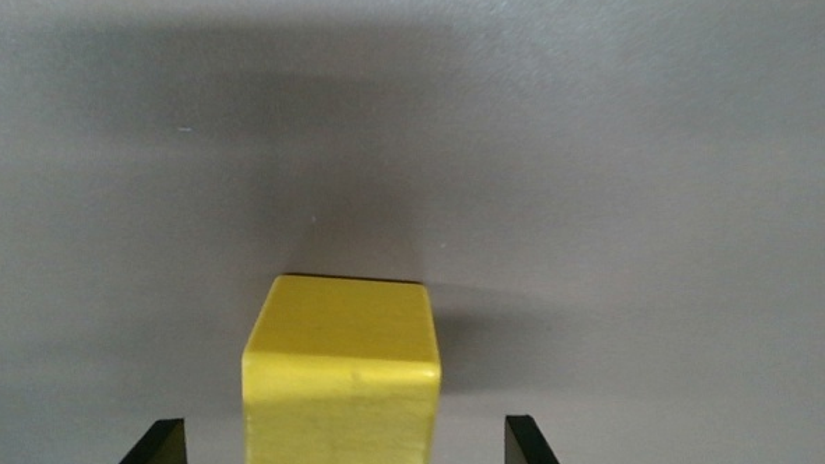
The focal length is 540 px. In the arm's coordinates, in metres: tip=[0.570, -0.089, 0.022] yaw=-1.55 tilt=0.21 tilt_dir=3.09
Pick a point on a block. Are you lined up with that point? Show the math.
Block: at (339, 389)
Going straight down, the gripper lands at: (346, 426)
Error right in the image: about 0.001 m
Error up in the image: about 0.029 m
Image right, in the arm's axes = (cos(yaw), sin(yaw)) = (cos(-1.55), sin(-1.55)) = (0.021, -1.000)
Image up, in the arm's axes = (-sin(yaw), cos(yaw)) = (1.000, 0.021)
Move = error right * image right + error up * image up = 0.001 * (0.021, -1.000) + 0.029 * (1.000, 0.021) = (0.029, 0.000) m
New position = tip + move = (0.570, -0.089) + (0.029, 0.000) = (0.599, -0.089) m
Length of the move = sqrt(0.029^2 + 0.000^2) = 0.029 m
Lined up (within 0.02 m)? 0.029 >= 0.02, so no
